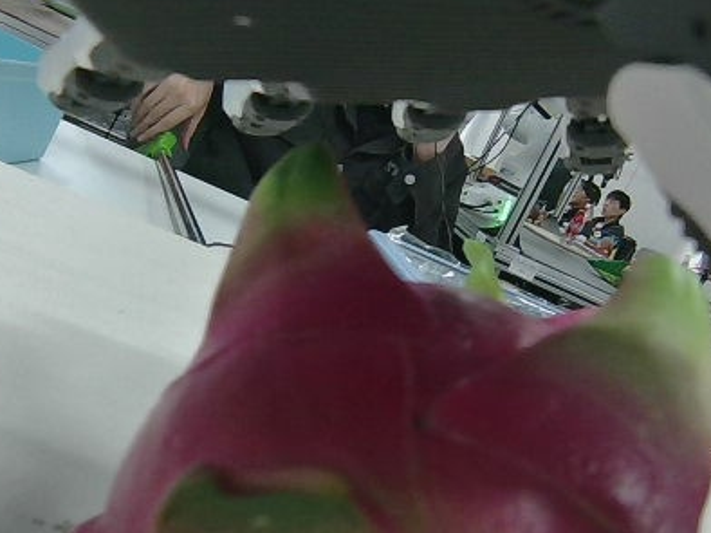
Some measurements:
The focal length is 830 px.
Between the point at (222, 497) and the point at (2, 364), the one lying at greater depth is the point at (2, 364).
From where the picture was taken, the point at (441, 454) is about 0.101 m away.
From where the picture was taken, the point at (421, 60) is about 0.100 m away.
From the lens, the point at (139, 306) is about 0.360 m away.
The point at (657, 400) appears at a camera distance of 0.114 m.
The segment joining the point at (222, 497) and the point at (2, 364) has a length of 0.179 m.
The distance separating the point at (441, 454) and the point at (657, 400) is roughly 0.034 m.
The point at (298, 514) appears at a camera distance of 0.101 m.
